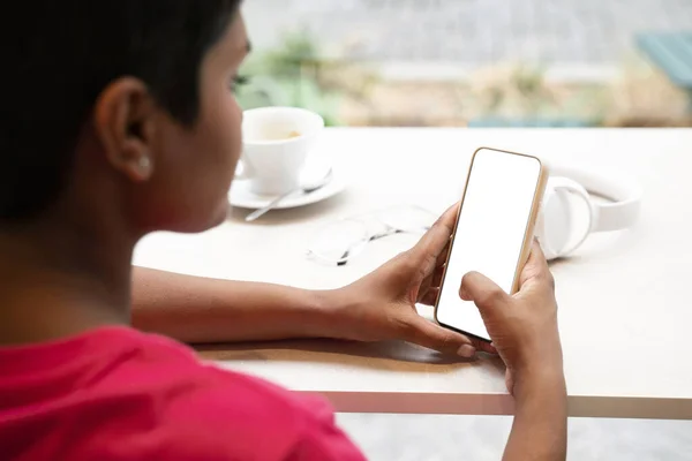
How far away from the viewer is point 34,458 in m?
0.36

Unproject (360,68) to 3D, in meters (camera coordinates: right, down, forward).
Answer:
(0.03, -0.34, 1.74)

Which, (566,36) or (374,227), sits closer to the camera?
(374,227)

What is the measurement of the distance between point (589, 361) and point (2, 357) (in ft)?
1.47

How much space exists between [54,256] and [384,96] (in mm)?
1366

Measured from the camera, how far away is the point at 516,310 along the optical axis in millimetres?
639

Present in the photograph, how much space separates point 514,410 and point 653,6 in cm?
123

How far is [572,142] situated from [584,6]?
64 cm

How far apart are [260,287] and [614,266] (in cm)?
34

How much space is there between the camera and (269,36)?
171cm

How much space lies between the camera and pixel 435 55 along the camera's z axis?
1703 mm

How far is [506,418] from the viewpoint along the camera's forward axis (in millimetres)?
1531

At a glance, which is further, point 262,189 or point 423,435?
point 423,435

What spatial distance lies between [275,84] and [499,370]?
1.18 metres

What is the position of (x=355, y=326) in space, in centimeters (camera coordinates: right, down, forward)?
(1, 8, 68)

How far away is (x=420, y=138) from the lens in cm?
110

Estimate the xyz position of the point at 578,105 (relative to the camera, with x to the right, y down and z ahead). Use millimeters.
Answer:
(478, -258, 1681)

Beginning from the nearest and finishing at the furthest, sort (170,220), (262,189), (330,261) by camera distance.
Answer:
(170,220), (330,261), (262,189)

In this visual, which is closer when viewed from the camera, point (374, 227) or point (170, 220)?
point (170, 220)

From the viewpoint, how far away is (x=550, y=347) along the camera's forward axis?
2.07 ft

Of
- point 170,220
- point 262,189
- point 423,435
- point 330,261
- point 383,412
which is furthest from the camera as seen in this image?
point 423,435

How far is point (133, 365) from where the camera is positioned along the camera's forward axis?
0.38 metres

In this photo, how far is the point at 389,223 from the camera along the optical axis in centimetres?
89
